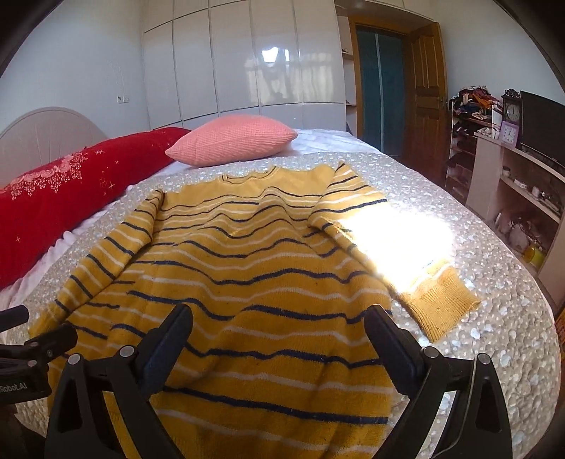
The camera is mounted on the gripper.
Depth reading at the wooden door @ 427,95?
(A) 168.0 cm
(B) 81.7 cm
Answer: (A) 168.0 cm
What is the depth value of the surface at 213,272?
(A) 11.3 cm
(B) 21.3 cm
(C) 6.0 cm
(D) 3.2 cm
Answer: (B) 21.3 cm
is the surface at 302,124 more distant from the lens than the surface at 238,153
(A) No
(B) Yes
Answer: (B) Yes
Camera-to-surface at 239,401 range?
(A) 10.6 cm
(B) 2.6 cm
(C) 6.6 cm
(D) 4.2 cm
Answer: (A) 10.6 cm
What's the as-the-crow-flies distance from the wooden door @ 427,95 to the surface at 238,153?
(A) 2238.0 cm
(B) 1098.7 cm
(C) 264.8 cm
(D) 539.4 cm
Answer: (C) 264.8 cm
